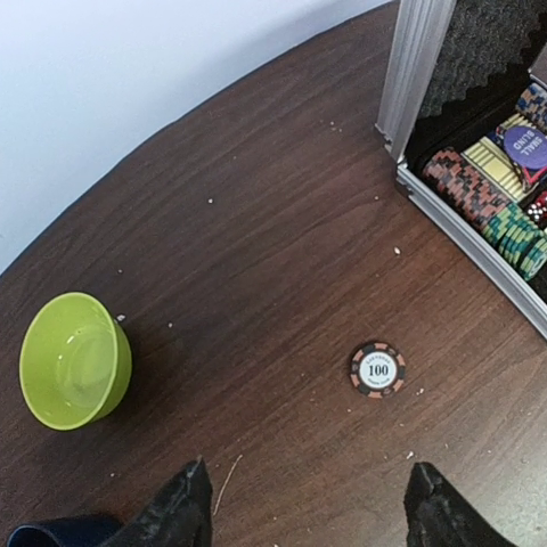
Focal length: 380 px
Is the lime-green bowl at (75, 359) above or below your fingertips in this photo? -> above
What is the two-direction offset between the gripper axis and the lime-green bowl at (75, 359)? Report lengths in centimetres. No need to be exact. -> 21 to the left, then 10 down
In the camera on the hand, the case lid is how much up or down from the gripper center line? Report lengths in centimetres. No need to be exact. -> 17 up
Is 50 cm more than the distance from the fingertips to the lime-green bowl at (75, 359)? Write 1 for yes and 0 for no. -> 1
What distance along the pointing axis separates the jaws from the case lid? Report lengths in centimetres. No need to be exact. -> 25
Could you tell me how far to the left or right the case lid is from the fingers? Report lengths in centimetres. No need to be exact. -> 16 to the right
